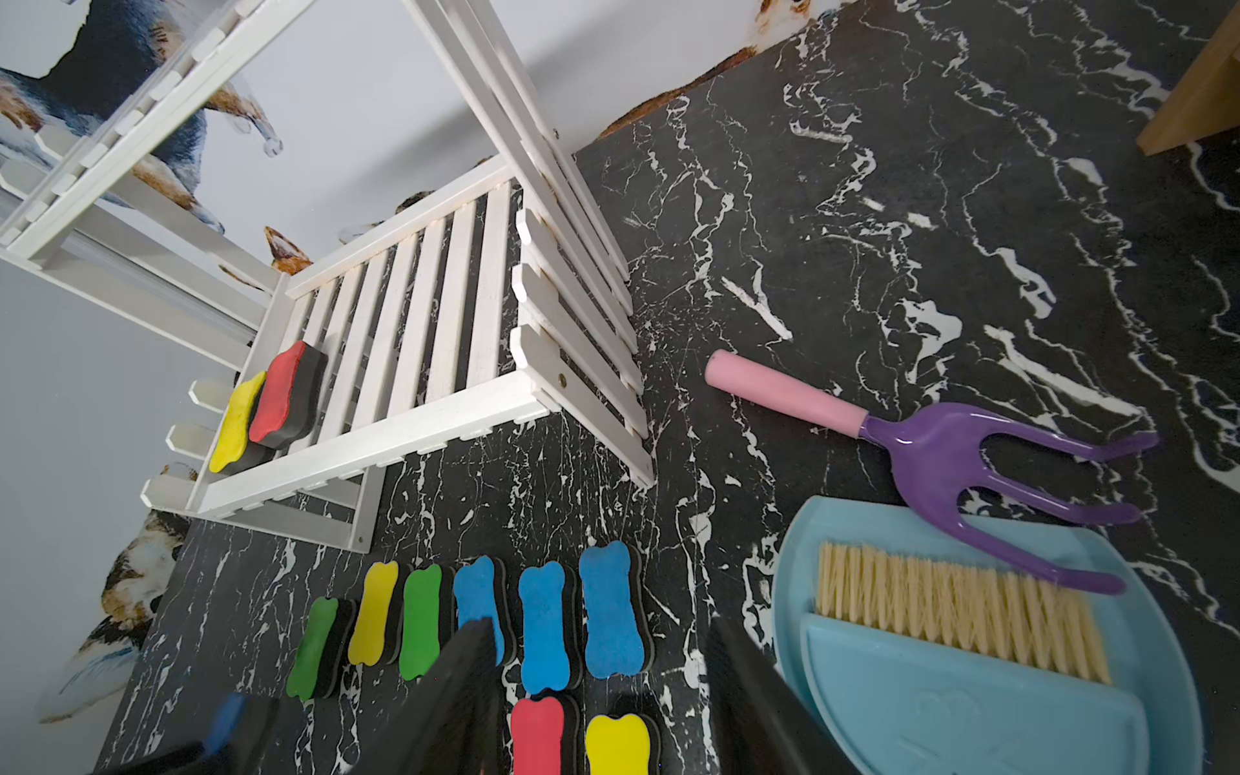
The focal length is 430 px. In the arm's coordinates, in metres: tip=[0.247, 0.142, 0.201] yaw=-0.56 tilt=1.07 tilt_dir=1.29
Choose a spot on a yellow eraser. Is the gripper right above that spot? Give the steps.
Yellow eraser: pixel (617, 738)
Going straight down, the gripper lands at: (766, 660)
Offset right in the picture ≈ -0.085 m
Offset up in the picture ≈ -0.036 m
Picture right, in the arm's axes = (cos(yaw), sin(yaw)) = (cos(-0.56), sin(-0.56)) = (0.847, -0.531)
Picture up, in the arm's axes = (-sin(yaw), cos(yaw)) = (0.531, 0.847)
Move = offset right × picture right + offset up × picture up = -0.085 × (0.847, -0.531) + (-0.036) × (0.531, 0.847) = (-0.091, 0.015) m
Target = tip + move = (0.247, 0.142) + (-0.091, 0.015) = (0.156, 0.157) m
Length of the move = √((-0.091)² + 0.015²) = 0.092 m
Lined up (within 0.02 m)? 0.092 ≥ 0.02, so no
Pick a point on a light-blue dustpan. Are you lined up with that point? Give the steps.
Light-blue dustpan: pixel (919, 706)
Going straight down, the gripper lands at: (766, 660)
Offset right in the picture ≈ 0.066 m
Offset up in the picture ≈ -0.017 m
Picture right, in the arm's axes = (cos(yaw), sin(yaw)) = (cos(-0.56), sin(-0.56)) = (0.847, -0.531)
Picture up, in the arm's axes = (-sin(yaw), cos(yaw)) = (0.531, 0.847)
Move = offset right × picture right + offset up × picture up = 0.066 × (0.847, -0.531) + (-0.017) × (0.531, 0.847) = (0.047, -0.049) m
Target = tip + move = (0.247, 0.142) + (0.047, -0.049) = (0.294, 0.093) m
Length of the move = √(0.047² + (-0.049)²) = 0.068 m
Lined up (within 0.02 m)? 0.068 ≥ 0.02, so no
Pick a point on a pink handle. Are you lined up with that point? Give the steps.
Pink handle: pixel (764, 385)
Going straight down, the gripper lands at: (766, 660)
Offset right in the picture ≈ 0.029 m
Offset up in the picture ≈ 0.146 m
Picture right, in the arm's axes = (cos(yaw), sin(yaw)) = (cos(-0.56), sin(-0.56)) = (0.847, -0.531)
Picture up, in the arm's axes = (-sin(yaw), cos(yaw)) = (0.531, 0.847)
Move = offset right × picture right + offset up × picture up = 0.029 × (0.847, -0.531) + 0.146 × (0.531, 0.847) = (0.102, 0.108) m
Target = tip + move = (0.247, 0.142) + (0.102, 0.108) = (0.349, 0.250) m
Length of the move = √(0.102² + 0.108²) = 0.149 m
Lined up (within 0.02 m)? 0.149 ≥ 0.02, so no
